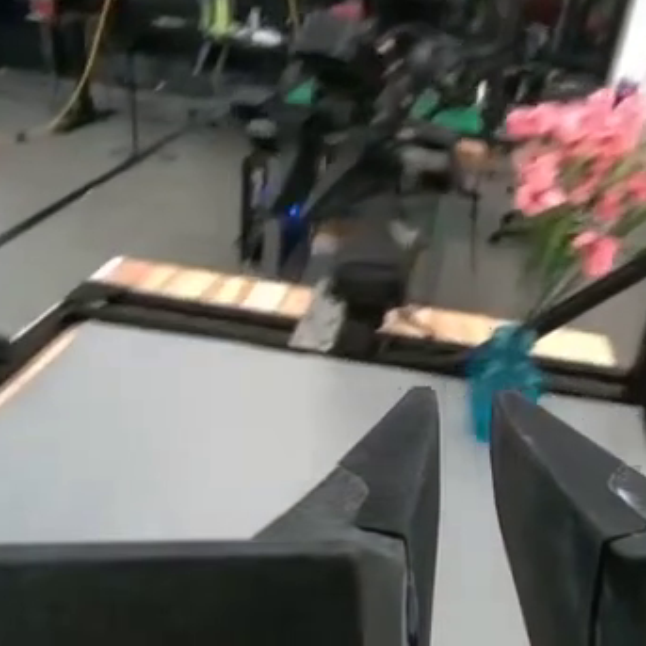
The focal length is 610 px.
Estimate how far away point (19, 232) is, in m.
2.865
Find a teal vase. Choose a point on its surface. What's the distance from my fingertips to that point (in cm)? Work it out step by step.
Where the fingertips would meet: at (464, 419), depth ≈ 11.0 cm
Teal vase: at (500, 375), depth ≈ 64.2 cm
Ahead = object depth − fingertip depth = 64.2 − 11.0 = 53.2 cm
Right of the fingertips ≈ 8.7 cm
Down from the fingertips ≈ 4.7 cm
Total distance = √(ahead² + right² + down²) = √(53.2² + 8.7² + 4.7²) = 54.1 cm
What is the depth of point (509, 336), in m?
0.644
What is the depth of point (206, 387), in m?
0.686
